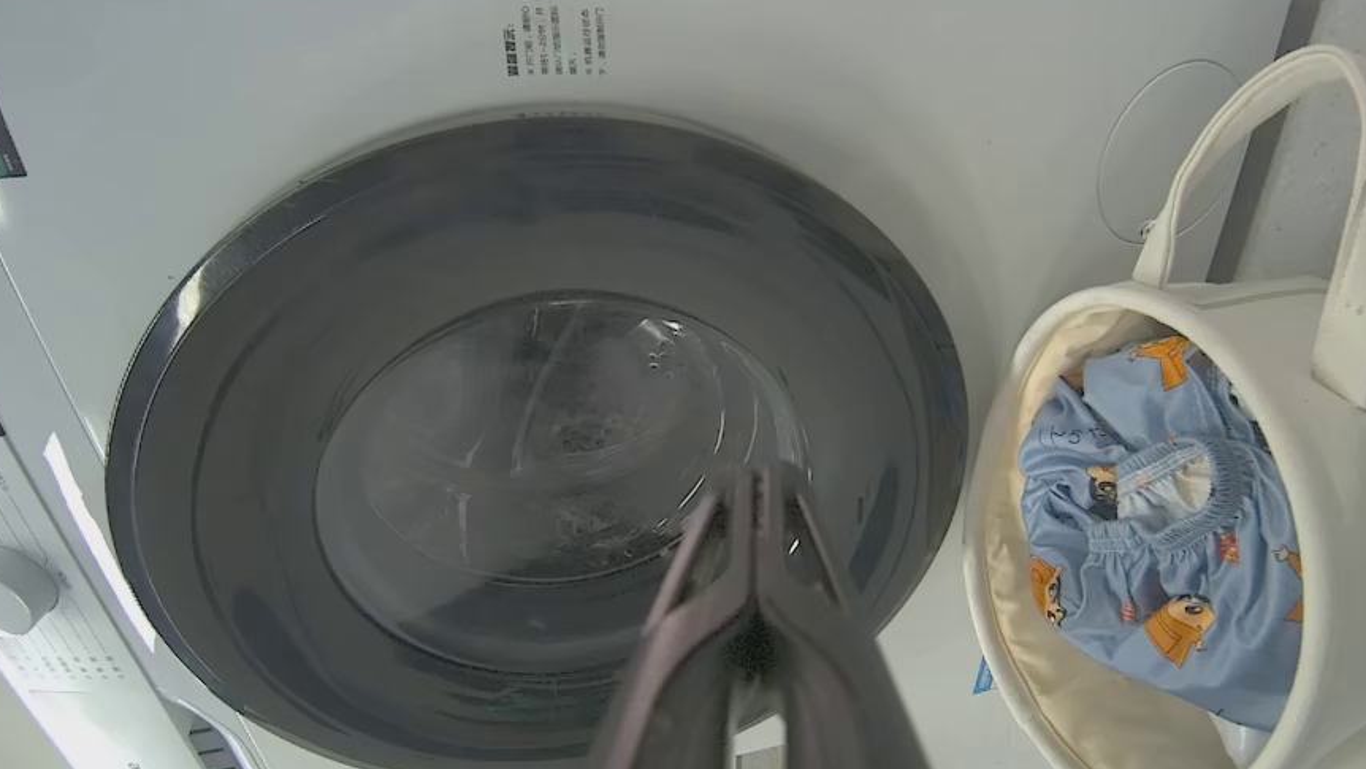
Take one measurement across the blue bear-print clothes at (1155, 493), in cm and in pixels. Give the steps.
Physical span ≈ 19.5 cm
Opposite edges: (1135, 344), (1184, 701)
Span in the image = √((1184 - 1135)² + (701 - 344)²) = 360 px
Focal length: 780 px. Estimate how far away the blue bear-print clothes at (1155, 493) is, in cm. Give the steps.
Depth = focal length × physical span / span in the image = 780 × 19.5 / 360 = 42.2 cm
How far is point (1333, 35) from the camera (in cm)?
46.1
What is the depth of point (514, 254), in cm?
38.6
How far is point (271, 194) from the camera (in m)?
0.374
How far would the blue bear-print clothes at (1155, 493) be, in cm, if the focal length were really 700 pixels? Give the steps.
Depth = focal length × physical span / span in the image = 700 × 19.5 / 360 = 37.9 cm
